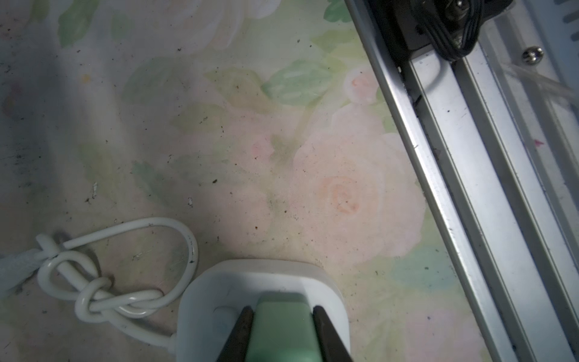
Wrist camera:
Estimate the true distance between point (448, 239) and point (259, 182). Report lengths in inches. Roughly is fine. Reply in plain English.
Straight line: 5 inches.
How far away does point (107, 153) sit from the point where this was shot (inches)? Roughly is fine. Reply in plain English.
The depth is 6 inches.
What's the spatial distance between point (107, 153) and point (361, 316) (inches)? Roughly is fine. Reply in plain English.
Best guess: 9 inches.
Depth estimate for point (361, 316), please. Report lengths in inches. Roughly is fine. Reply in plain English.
Its depth is about 5 inches.
